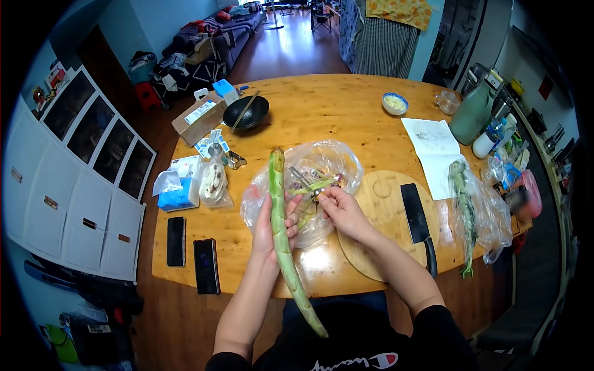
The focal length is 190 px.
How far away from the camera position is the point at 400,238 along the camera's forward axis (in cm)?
45.8

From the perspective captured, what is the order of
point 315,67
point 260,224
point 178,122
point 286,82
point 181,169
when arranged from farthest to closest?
point 315,67
point 286,82
point 178,122
point 181,169
point 260,224

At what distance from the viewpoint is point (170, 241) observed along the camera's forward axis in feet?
1.695

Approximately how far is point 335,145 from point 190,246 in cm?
52.9

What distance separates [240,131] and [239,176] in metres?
0.200

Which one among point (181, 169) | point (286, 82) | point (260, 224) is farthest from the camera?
point (286, 82)

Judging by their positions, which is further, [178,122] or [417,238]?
[178,122]

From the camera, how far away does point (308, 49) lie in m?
2.357

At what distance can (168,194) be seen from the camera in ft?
1.641

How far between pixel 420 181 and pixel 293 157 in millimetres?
426

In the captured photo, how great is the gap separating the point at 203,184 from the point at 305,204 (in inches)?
12.19

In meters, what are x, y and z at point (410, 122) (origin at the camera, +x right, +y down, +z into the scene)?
(0.467, -0.282, 0.633)

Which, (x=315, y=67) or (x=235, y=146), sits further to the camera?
(x=315, y=67)

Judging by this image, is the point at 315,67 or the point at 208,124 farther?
the point at 315,67

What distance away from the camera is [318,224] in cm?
48.6

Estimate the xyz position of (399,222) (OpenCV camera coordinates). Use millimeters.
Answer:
(294, 86, 476)

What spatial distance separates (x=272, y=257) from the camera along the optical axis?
1.123ft

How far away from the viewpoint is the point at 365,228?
34.2cm

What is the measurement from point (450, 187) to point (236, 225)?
2.375 feet

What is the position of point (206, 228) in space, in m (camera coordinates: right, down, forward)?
(-0.274, 0.113, 0.535)

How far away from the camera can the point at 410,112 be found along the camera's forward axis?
2.160 feet

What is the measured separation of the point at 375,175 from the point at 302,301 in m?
0.422

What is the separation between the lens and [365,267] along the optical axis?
1.432 feet
